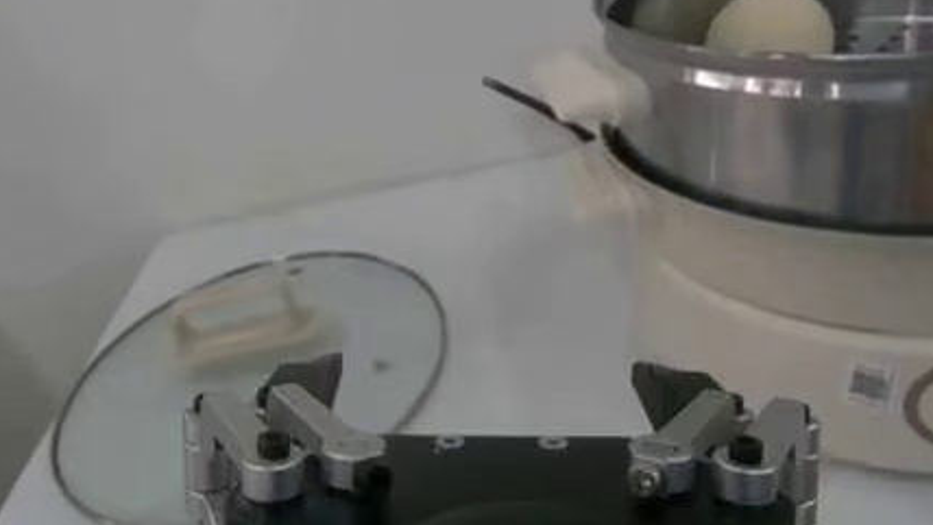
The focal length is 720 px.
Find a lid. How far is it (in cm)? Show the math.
Position in the image: (308, 306)
Edges: (58, 479), (431, 289)
Size in pixels = sqrt((431 - 58)^2 + (479 - 289)^2) = 419 px
Actual size: about 27.6 cm
Distance = focal length * actual size / size in pixels = 720 * 27.6 / 419 = 47.4 cm
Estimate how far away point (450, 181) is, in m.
0.71
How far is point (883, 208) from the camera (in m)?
0.28
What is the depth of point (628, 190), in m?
0.37
